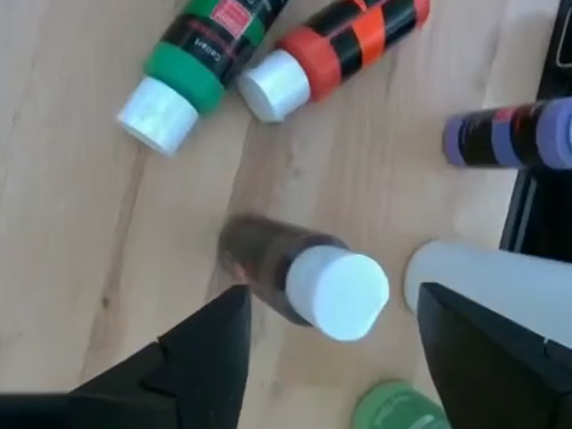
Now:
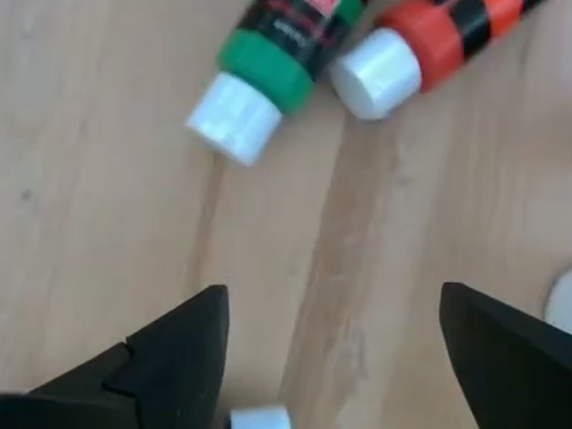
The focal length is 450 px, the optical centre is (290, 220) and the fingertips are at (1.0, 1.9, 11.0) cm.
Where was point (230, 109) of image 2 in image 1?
[155, 107]
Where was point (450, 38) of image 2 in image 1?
[332, 62]
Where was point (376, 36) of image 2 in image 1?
[275, 56]
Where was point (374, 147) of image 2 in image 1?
[273, 144]
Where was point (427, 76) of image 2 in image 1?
[314, 90]
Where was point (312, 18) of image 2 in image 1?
[225, 39]
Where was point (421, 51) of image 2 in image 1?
[310, 71]
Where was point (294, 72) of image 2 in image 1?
[209, 80]
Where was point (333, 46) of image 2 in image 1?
[241, 61]
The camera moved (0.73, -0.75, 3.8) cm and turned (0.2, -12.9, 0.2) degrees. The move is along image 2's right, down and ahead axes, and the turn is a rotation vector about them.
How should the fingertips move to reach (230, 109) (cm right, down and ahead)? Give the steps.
In image 1: (155, 107)
Lens distortion: small
Without the rotation = (155, 107) rotated by (-0.2, 12.9, -0.2) degrees = (260, 113)
Shift in x = 260 - 230 = 30 px
Pixels from centre = 260 - 290 = -30 px
Depth = (focal length · move right - pixels from centre · move ahead) / shift = (450 · 0.73 - (-30) · 3.8) / 30 = (328.5 - (-114)) / 30 = 442.5 / 30 = 14.8 cm
Right of the camera = (x - centre x) · depth / focal length = (230 - 290) · 14.8 / 450 = -2.0 cm
Down from the camera = (y - centre y) · depth / focal length = (109 - 220) · 14.8 / 450 = -3.7 cm
From the fingertips = (right, down, depth) - fingertips = (-2.0, -3.7, 14.8) - (1.0, 1.9, 11.0) = (-3.0, -5.6, 3.8) cm
Would the fingertips close on that exact spot? no
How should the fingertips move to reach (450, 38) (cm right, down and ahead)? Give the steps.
In image 1: (332, 62)
Lens distortion: small
Without the rotation = (332, 62) rotated by (-0.2, 12.9, -0.2) degrees = (438, 56)
Shift in y = 56 - 38 = 18 px
Pixels from centre = 56 - 220 = -164 px
Depth = (focal length · move down - pixels from centre · move ahead) / shift = (450 · (-0.75) - (-164) · 3.8) / 18 = (-337.5 - (-623.2)) / 18 = 285.7 / 18 = 15.9 cm
Right of the camera = (x - centre x) · depth / focal length = (450 - 290) · 15.9 / 450 = 5.7 cm
Down from the camera = (y - centre y) · depth / focal length = (38 - 220) · 15.9 / 450 = -6.4 cm
From the fingertips = (right, down, depth) - fingertips = (5.7, -6.4, 15.9) - (1.0, 1.9, 11.0) = (4.7, -8.3, 4.9) cm
Would the fingertips close on that exact spot? no
